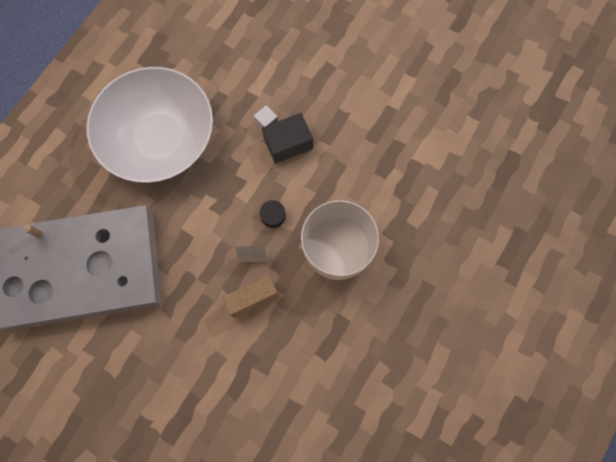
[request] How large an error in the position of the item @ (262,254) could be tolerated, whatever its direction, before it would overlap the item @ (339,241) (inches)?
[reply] Approximately 2.0 in.
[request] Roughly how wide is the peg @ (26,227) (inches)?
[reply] Approximately 0.4 in.
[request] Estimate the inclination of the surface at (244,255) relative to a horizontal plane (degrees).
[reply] Approximately 78°.
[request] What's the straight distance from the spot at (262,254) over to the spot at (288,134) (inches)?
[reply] Approximately 7.1 in.
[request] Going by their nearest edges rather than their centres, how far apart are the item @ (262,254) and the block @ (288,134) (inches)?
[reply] Approximately 5.5 in.
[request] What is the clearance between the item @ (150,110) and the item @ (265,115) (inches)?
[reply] Approximately 2.5 in.
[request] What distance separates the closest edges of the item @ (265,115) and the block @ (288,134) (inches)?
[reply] Approximately 0.2 in.
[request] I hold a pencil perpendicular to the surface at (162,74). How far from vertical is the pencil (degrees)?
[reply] Approximately 65°.
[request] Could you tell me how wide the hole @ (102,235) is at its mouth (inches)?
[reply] Approximately 0.8 in.
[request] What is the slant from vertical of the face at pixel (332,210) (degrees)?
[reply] Approximately 5°.
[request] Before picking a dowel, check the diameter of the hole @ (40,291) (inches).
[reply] Approximately 1.3 in.
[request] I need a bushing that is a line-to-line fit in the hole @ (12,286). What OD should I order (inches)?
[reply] Approximately 1.1 in.
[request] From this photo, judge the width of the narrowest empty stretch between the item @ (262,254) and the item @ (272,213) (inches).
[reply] Approximately 1.6 in.
